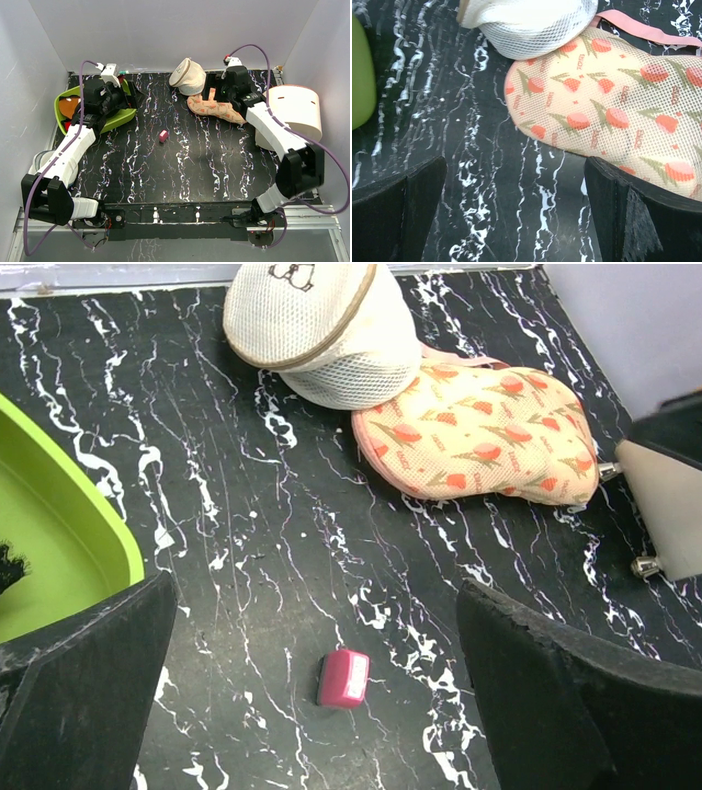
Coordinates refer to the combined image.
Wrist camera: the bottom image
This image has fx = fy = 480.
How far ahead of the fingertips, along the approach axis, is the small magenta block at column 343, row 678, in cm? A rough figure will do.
Looks like 6 cm.
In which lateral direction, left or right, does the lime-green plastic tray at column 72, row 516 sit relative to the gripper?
I'm going with left.
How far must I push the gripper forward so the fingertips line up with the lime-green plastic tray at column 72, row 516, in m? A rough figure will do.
0.14 m from the fingertips.
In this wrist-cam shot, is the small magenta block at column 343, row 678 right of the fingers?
yes
